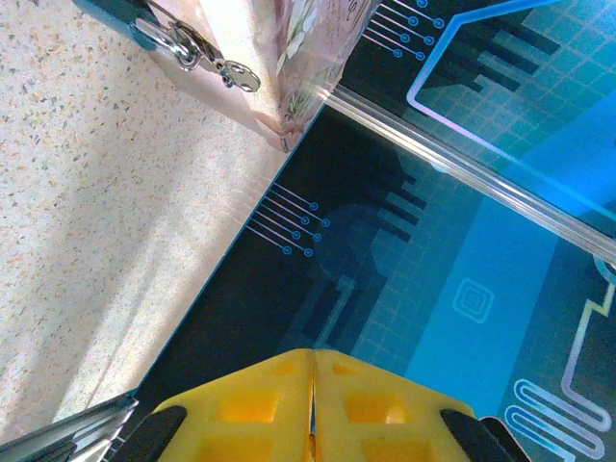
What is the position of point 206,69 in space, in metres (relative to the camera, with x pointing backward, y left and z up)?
(-0.145, 0.039, 0.063)

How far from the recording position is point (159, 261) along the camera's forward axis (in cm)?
38.4

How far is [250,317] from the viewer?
27.83 inches

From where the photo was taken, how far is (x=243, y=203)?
0.596 metres

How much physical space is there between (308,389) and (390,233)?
0.740 m

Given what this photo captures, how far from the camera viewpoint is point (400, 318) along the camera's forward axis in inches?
29.28

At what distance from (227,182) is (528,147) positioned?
1.974ft

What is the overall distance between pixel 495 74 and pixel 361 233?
373 millimetres

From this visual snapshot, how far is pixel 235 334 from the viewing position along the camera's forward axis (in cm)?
69.4

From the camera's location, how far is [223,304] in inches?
27.82

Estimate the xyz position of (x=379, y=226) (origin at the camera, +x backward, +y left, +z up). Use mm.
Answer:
(-792, -151, 8)

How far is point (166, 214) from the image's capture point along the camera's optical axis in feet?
1.112

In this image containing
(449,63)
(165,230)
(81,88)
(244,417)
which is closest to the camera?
(244,417)

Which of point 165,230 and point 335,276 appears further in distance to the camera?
point 335,276

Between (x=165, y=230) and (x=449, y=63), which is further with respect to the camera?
(x=449, y=63)

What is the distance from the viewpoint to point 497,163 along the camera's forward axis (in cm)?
80.2

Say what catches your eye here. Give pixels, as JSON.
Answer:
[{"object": "padlock", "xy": [120, 12]}]

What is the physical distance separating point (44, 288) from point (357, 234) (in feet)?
2.016
